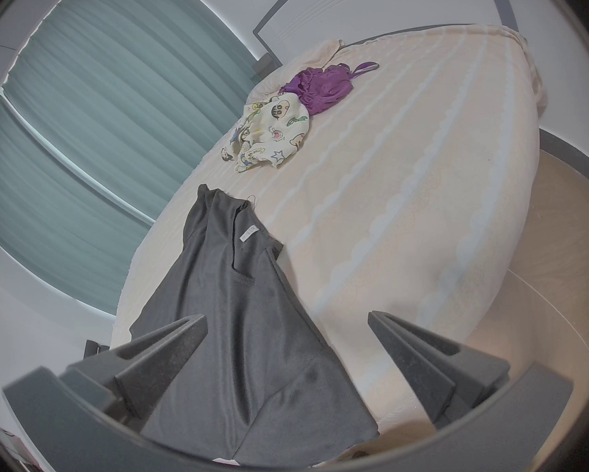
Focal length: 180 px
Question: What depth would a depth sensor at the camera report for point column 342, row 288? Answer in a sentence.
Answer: The camera is 15.7cm from point column 342, row 288.

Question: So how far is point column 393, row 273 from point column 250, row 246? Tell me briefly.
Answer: Roughly 19.0cm.

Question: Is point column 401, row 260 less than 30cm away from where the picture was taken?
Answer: yes

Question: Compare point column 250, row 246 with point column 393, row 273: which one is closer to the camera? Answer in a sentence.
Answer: Pretty sure it's point column 393, row 273.

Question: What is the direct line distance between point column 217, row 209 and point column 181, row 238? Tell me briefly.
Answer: 24.3cm

